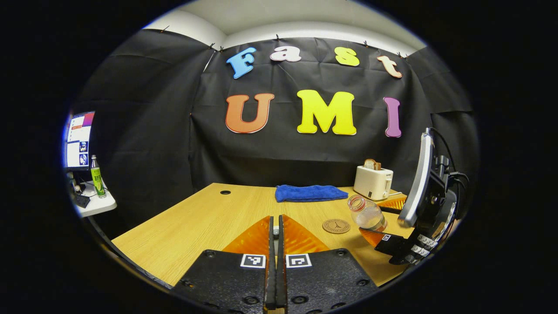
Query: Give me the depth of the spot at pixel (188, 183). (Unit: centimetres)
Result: about 69.5 cm
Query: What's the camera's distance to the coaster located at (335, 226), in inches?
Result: about 13.6 in
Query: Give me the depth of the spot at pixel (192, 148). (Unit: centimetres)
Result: about 73.7 cm
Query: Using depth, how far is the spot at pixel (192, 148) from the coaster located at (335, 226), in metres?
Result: about 0.860 m
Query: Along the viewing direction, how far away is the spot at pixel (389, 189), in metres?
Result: about 0.491 m
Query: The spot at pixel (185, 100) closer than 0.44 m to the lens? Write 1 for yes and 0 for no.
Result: 0
